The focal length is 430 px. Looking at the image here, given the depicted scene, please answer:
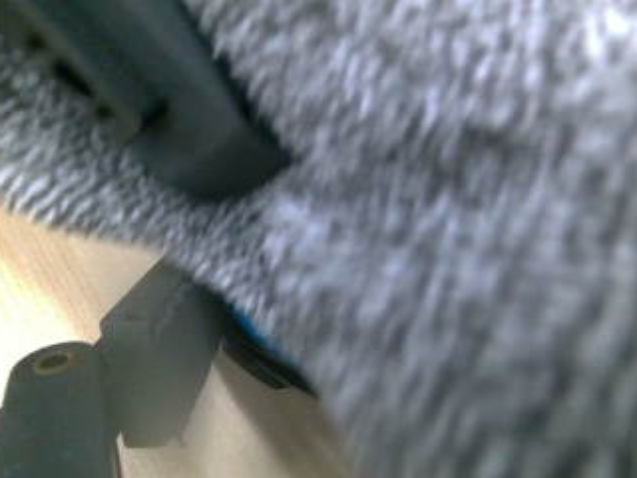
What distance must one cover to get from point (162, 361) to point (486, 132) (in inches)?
2.53

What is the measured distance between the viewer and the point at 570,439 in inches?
1.35

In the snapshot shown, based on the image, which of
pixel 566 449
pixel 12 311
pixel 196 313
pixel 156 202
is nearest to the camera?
pixel 566 449

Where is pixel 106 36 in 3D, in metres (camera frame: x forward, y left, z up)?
(0.047, 0.023, 0.022)

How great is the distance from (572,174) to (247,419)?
3.21 inches

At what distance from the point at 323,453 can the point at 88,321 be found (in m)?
0.065

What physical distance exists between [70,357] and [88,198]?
3.2cm

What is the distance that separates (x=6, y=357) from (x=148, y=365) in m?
0.053

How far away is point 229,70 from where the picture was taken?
0.159ft

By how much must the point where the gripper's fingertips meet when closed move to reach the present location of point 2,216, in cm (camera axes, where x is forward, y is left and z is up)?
(1.2, 10.1, 1.3)

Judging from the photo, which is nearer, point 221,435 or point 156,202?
point 156,202

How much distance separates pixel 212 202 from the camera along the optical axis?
54 mm

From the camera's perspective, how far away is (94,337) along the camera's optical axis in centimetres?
10.5

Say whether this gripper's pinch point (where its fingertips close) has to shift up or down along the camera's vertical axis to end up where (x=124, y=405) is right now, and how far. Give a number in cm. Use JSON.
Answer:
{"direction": "down", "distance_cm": 2.3}

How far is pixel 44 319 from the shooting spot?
0.108 m

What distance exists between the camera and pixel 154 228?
57 mm

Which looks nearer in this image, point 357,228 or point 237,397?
point 357,228

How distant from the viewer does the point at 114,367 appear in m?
0.075

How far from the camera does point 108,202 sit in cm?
5.7

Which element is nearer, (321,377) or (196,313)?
(321,377)

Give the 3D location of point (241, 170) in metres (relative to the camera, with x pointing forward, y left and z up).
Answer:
(0.050, 0.009, 0.008)

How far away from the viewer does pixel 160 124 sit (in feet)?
0.165

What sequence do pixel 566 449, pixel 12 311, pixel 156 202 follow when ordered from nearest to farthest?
1. pixel 566 449
2. pixel 156 202
3. pixel 12 311

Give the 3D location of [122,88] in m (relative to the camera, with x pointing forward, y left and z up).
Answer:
(0.048, 0.021, 0.017)

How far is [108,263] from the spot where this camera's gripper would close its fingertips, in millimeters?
67
